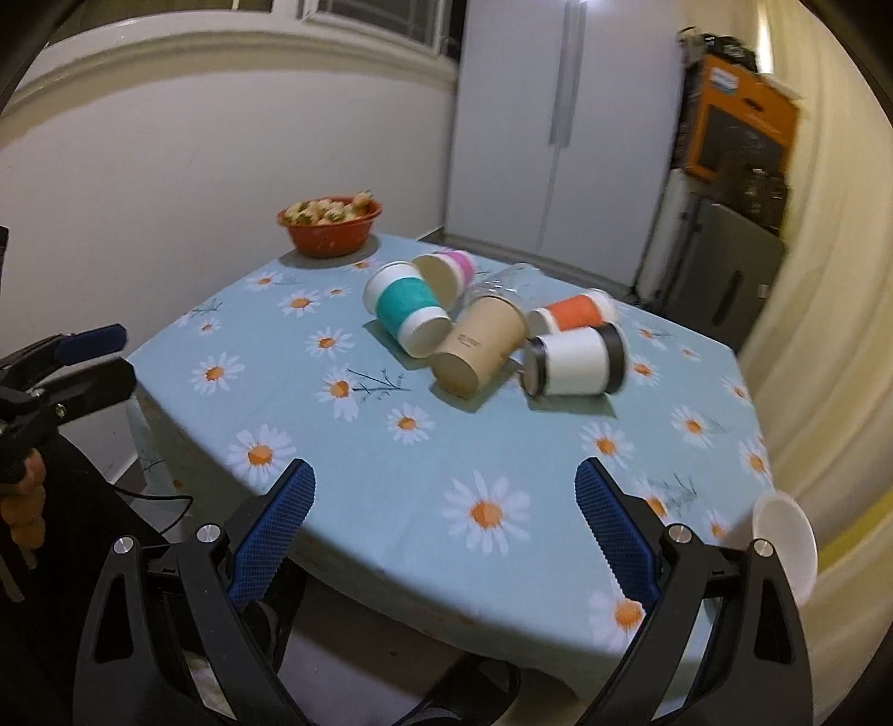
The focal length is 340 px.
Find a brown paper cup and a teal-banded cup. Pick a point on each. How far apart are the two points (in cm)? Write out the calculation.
Brown paper cup: pixel (485, 336), depth ~ 30.1 cm
Teal-banded cup: pixel (398, 296), depth ~ 34.0 cm
Offset in the image plane ~ 9.4 cm
Depth offset = 34.0 - 30.1 = 3.9 cm
Distance = sqrt(offset in the image plane**2 + depth offset**2) = sqrt(9.4**2 + 3.9**2) = 10.2 cm
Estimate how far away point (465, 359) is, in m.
0.285
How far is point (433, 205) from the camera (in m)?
1.561
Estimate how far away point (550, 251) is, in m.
1.554
